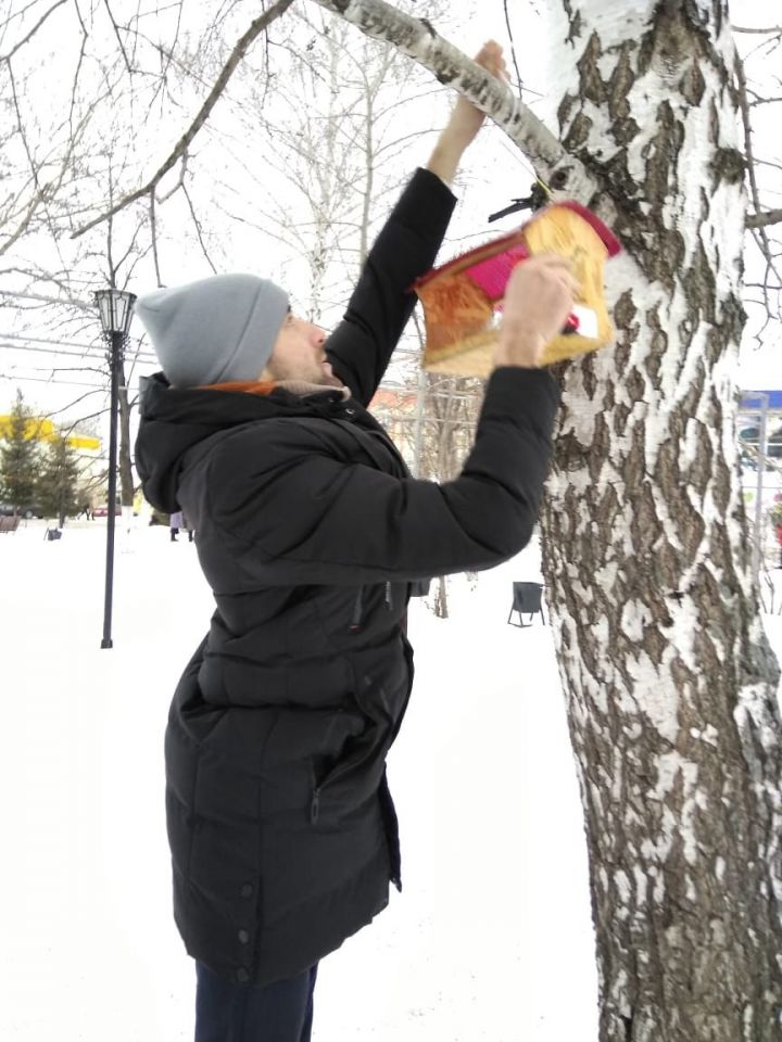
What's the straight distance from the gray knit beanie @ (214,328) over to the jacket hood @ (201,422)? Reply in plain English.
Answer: It comes to 0.18 m.
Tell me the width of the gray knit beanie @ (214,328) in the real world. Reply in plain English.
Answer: 0.23 m, roughly.
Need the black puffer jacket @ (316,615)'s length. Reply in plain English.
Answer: That's around 1.36 m.
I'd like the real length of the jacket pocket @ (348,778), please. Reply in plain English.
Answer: I'd put the jacket pocket @ (348,778) at 0.19 m.
